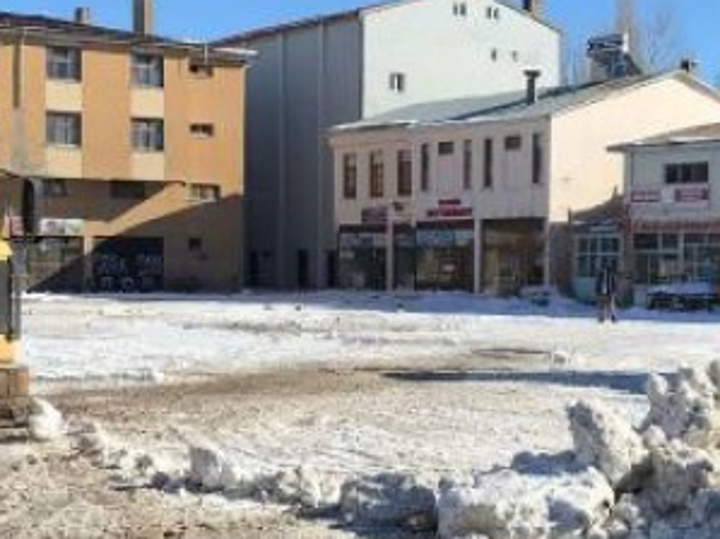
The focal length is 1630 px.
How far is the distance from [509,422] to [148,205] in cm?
5897

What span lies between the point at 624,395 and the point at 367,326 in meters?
18.9

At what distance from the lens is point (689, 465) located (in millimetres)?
10372

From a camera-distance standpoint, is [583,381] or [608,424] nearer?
[608,424]

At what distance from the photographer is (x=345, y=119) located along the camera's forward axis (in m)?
75.9

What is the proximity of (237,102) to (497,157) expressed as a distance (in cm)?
1579

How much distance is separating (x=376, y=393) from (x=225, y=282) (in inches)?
2220

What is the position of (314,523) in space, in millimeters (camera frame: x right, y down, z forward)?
(-298, 1654, 10573)

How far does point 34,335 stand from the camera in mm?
32093

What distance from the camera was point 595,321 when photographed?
4361cm

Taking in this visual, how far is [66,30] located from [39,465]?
60.9 metres

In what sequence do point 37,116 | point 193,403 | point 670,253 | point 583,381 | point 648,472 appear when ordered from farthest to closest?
1. point 37,116
2. point 670,253
3. point 583,381
4. point 193,403
5. point 648,472

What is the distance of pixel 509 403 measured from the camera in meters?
18.5

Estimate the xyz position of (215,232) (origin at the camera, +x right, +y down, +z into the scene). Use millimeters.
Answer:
(-6720, -1735, 75598)

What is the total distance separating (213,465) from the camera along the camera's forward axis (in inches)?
470

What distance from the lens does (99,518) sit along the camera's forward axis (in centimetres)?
1077

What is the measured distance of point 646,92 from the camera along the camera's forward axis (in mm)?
64735

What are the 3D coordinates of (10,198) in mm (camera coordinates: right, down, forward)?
(-2631, -535, 12225)

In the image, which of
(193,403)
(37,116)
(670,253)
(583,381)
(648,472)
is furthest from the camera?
(37,116)

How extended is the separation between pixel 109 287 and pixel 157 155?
21.0 feet

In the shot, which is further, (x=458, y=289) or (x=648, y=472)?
(x=458, y=289)

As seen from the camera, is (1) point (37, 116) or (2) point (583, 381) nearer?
(2) point (583, 381)

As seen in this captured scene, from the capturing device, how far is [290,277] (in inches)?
3111
